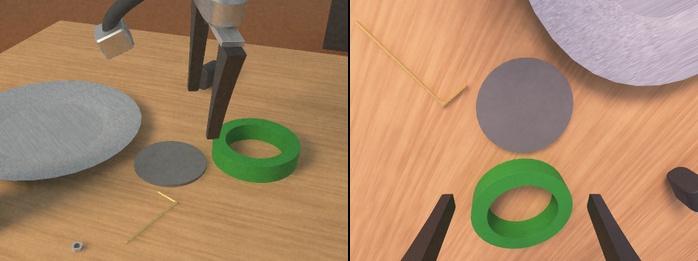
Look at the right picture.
1. Estimate the distance from the camera to the hex key at <408, 69>.
Approximately 5.7 inches
2. Is the plug at <685, 186> further back in the scene than pixel <576, 23>? (Y/N)
Y
3. Say how far the hex key at <408, 69> is from the plug at <685, 186>.
Approximately 12.0 inches
4. Please report the distance between the lens and pixel <503, 47>.
Approximately 6.0 inches
5. The coaster at <524, 105> — depth?
Approximately 6.7 inches
6. How far does pixel <551, 115> lie from the point of view of this shot?
Approximately 7.0 inches
7. Distance from camera: which is greater, pixel <375, 54> or pixel <589, 155>?
Pixel <589, 155>
